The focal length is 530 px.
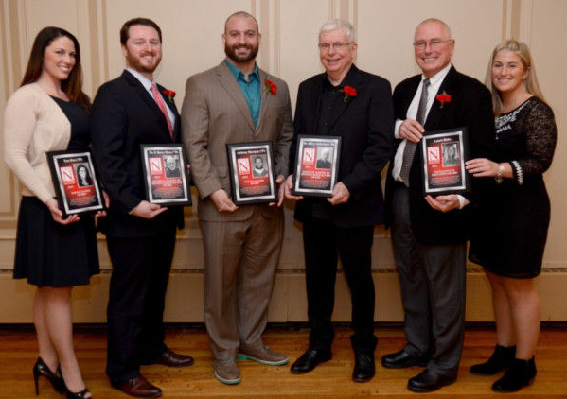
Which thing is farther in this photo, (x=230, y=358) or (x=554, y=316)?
(x=554, y=316)

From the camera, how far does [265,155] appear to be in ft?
8.75

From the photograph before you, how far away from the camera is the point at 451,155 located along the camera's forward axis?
95.5 inches

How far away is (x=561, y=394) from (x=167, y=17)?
315 centimetres

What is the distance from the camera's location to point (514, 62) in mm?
2560

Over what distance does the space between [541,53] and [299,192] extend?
1992 millimetres

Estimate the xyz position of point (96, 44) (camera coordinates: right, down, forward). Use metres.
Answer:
(-1.22, -1.01, 3.42)

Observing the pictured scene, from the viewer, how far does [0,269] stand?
353cm

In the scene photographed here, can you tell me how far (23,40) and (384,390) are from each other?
3.07 metres

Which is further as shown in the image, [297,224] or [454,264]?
[297,224]

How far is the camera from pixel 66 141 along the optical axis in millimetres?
2434

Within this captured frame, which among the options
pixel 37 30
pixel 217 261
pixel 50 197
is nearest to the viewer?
pixel 50 197

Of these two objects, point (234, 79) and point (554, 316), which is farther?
point (554, 316)

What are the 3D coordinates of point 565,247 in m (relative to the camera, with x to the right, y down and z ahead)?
(1.91, 0.32, 3.57)

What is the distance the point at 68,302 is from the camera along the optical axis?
100.0 inches

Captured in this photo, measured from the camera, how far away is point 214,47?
3437mm

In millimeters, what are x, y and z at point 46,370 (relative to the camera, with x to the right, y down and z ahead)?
(-1185, 855, 2621)

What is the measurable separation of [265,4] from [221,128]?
46.4 inches

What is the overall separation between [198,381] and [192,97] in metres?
1.50

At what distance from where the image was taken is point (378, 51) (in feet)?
11.3

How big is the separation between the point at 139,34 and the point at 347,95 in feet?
3.49

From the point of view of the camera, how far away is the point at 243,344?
2.99 m

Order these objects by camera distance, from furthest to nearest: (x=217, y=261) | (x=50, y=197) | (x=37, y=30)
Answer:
1. (x=37, y=30)
2. (x=217, y=261)
3. (x=50, y=197)
